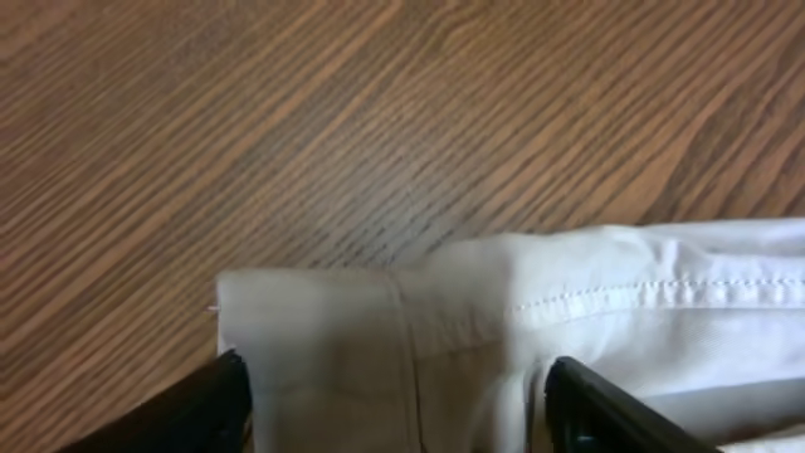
Input: What distance lies between the beige cloth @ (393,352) and the tips of the gripper?
Output: 14 mm
